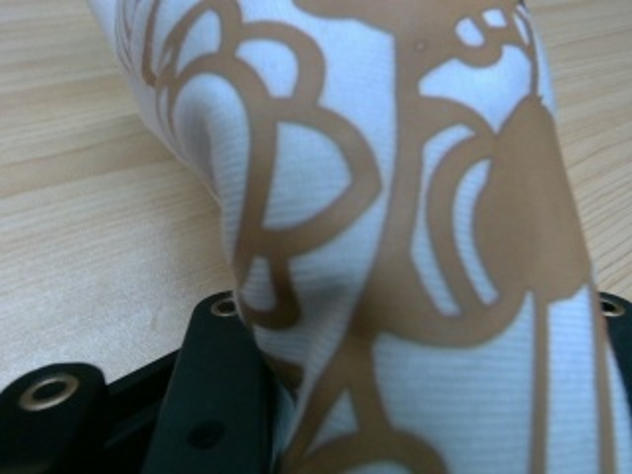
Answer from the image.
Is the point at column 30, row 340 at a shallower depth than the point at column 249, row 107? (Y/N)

N

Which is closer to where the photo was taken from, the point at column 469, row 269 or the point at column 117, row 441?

The point at column 469, row 269

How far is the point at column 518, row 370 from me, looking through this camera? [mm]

47 mm

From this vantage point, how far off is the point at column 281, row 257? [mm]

56 mm

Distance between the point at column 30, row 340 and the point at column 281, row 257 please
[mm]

102 mm

